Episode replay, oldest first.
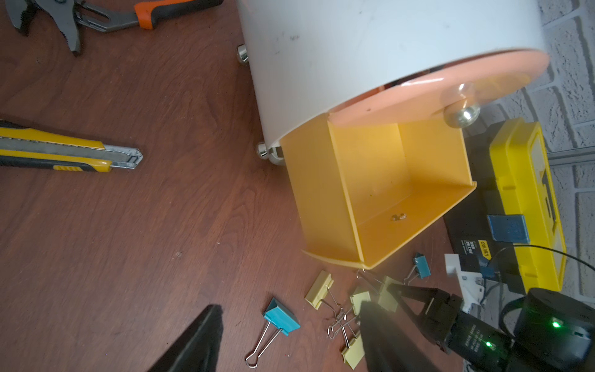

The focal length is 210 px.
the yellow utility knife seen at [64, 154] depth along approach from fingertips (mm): 119
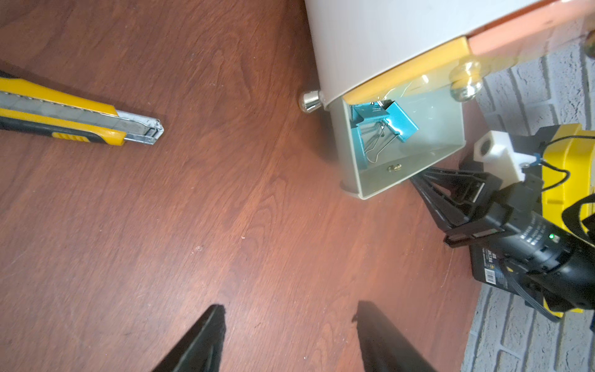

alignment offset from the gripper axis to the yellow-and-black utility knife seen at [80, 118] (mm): left by 149, up by 64
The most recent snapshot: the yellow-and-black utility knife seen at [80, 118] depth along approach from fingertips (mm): 90
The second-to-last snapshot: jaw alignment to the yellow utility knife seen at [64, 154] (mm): left by 205, up by 31
